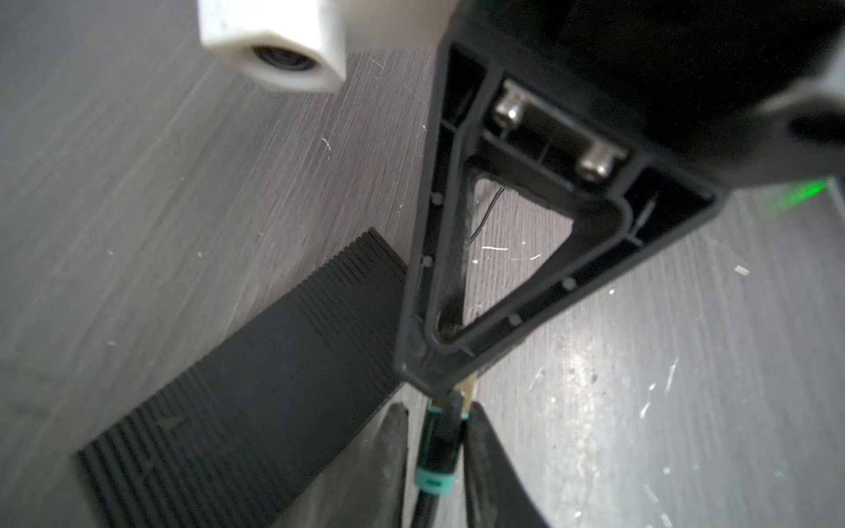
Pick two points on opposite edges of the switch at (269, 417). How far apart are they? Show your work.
Actual size ≈ 6.6 cm
Endpoints: (216, 347), (315, 476)
Apparent size = √((315 − 216)² + (476 − 347)²) = 163 px
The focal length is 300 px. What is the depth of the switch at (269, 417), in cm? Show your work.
Distance from the camera = focal length × actual size / apparent size = 300 × 6.6 / 163 = 12.1 cm
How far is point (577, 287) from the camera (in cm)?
6.9
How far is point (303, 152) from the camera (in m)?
0.207
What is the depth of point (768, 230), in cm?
21.7
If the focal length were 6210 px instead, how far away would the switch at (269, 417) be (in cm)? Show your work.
Distance from the camera = focal length × actual size / apparent size = 6210 × 6.6 / 163 = 251.4 cm
